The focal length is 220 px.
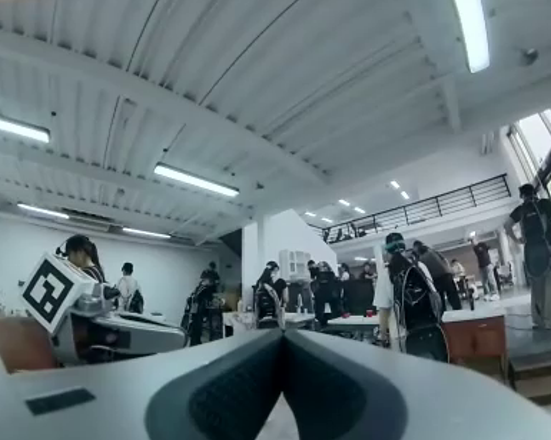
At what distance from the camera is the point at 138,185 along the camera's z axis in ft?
10.542

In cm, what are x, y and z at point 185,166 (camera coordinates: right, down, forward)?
(-134.0, -79.6, 301.2)

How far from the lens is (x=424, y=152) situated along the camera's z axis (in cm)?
234.6

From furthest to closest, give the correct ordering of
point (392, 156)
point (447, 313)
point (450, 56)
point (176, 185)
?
1. point (176, 185)
2. point (392, 156)
3. point (447, 313)
4. point (450, 56)

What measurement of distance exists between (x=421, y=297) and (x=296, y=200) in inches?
107.19

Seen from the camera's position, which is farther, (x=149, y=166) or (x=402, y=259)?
(x=149, y=166)

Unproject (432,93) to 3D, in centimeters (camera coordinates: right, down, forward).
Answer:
(165.6, -133.3, 176.2)

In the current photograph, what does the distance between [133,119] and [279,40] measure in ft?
5.656

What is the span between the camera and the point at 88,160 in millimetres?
2545

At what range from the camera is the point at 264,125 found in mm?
2321

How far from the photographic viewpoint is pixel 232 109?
2.051 meters

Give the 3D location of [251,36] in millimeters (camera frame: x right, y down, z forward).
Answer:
(-186, -1384, 1319)

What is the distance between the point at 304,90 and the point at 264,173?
1.639 meters

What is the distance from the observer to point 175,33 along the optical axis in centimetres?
120.4

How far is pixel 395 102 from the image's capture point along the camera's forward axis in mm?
1802

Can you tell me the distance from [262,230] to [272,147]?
6.944ft

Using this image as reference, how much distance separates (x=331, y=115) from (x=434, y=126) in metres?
1.398

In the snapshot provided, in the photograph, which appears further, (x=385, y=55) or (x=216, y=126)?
(x=216, y=126)

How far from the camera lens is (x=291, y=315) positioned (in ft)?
10.644

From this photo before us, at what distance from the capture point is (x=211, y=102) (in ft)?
6.345

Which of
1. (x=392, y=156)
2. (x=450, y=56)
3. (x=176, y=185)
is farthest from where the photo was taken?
(x=176, y=185)

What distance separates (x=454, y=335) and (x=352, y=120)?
8.166ft

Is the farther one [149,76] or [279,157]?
[279,157]
